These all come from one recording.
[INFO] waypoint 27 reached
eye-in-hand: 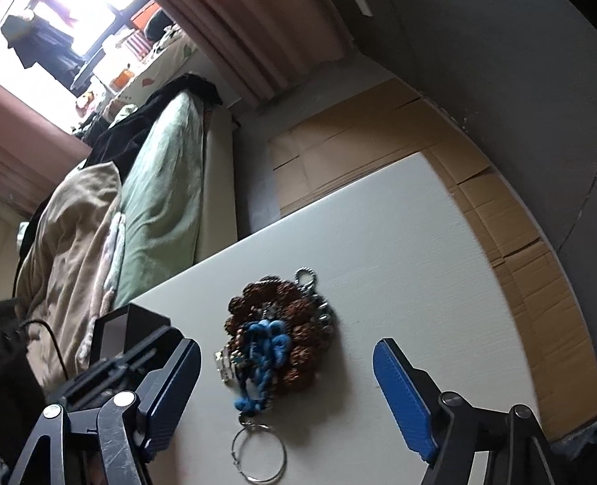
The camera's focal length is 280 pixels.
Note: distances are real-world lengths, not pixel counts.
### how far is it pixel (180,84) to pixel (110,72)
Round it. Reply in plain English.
Straight-line distance, pixel (180,84) to pixel (110,72): 110cm.

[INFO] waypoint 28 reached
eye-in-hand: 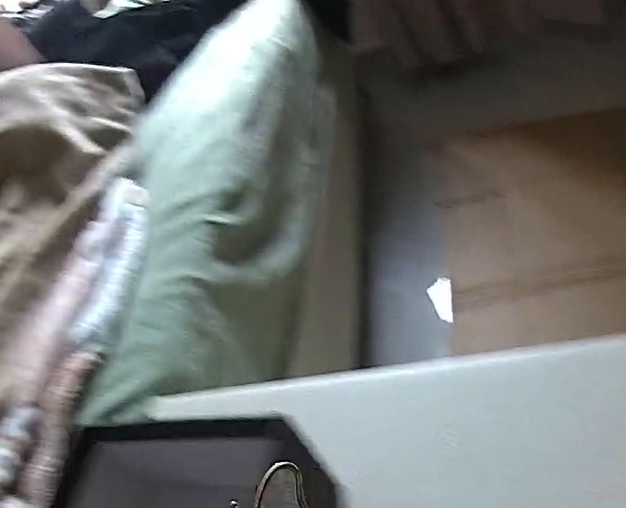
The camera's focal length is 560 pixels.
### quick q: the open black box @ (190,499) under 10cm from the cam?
no

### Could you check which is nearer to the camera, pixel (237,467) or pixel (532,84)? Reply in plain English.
In the comparison between pixel (237,467) and pixel (532,84), the closer to the camera is pixel (237,467).

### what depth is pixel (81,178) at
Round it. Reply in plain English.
Pixel (81,178) appears at a camera distance of 52cm.

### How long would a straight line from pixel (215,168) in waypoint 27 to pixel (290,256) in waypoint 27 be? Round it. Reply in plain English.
Taking depth into account, pixel (215,168) in waypoint 27 and pixel (290,256) in waypoint 27 are 77cm apart.

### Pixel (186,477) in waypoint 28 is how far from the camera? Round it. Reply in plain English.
Pixel (186,477) in waypoint 28 lies at roughly 23cm from the camera.

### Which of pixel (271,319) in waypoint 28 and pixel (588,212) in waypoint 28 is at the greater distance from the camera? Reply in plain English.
Between pixel (588,212) in waypoint 28 and pixel (271,319) in waypoint 28, the one that lies farther from the camera is pixel (588,212) in waypoint 28.

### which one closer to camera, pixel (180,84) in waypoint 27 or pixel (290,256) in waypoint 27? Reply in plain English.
Looking at pixel (180,84) in waypoint 27 and pixel (290,256) in waypoint 27, the camera sits closer to pixel (290,256) in waypoint 27.

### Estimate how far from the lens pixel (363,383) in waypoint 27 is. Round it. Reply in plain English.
Seen from the camera, pixel (363,383) in waypoint 27 lies at a depth of 17cm.

